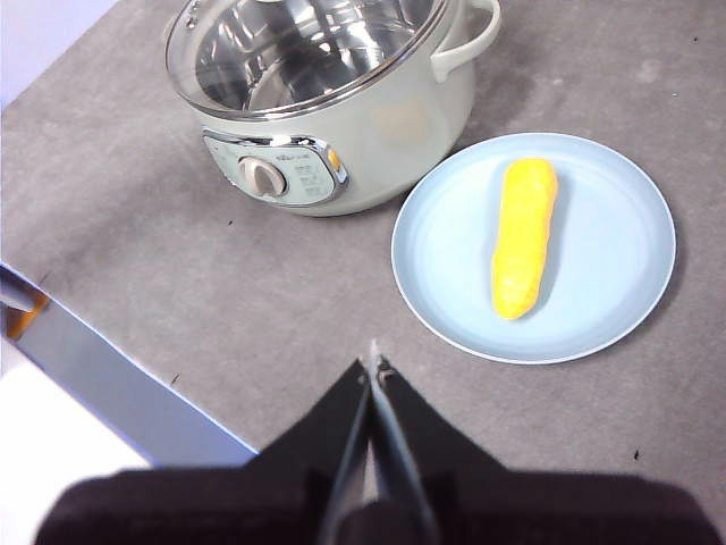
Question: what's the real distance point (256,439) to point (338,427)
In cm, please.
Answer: The segment joining point (256,439) and point (338,427) has a length of 32.0cm.

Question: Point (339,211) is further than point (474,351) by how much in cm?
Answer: Taking point (474,351) as the reference, point (339,211) is farther away by 8.5cm.

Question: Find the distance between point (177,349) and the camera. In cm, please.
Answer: Seen from the camera, point (177,349) lies at a depth of 44.6cm.

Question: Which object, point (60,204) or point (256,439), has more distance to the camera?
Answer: Looking at point (60,204) and point (256,439), the one further back is point (60,204).

